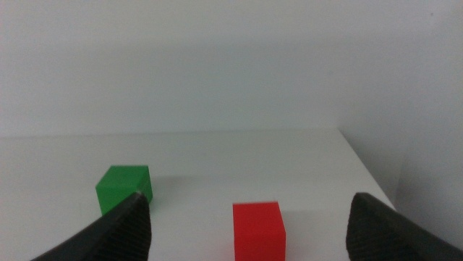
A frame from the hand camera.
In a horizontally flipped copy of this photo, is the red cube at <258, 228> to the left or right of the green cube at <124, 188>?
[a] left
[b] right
[a] left
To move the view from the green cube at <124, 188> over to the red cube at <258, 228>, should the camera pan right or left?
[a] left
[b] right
[b] right
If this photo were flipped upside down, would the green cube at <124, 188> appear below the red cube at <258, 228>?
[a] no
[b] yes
[b] yes
